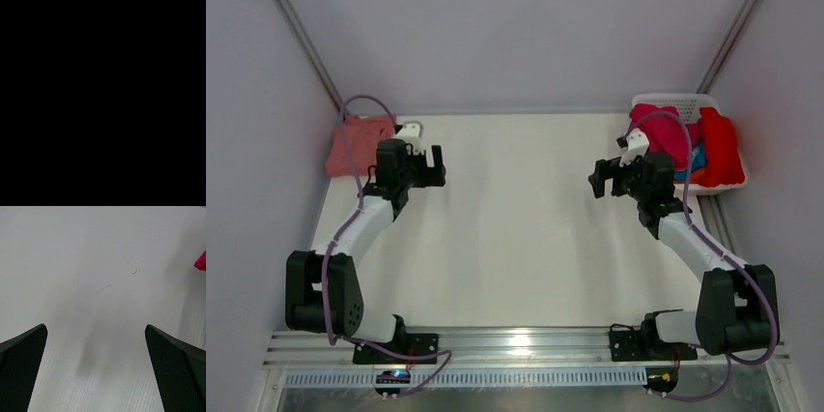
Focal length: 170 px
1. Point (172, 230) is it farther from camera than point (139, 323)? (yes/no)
yes
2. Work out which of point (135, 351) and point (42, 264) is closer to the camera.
The nearer one is point (135, 351).
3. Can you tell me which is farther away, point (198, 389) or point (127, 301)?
Point (127, 301) is further.
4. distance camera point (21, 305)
It's 311 millimetres away.
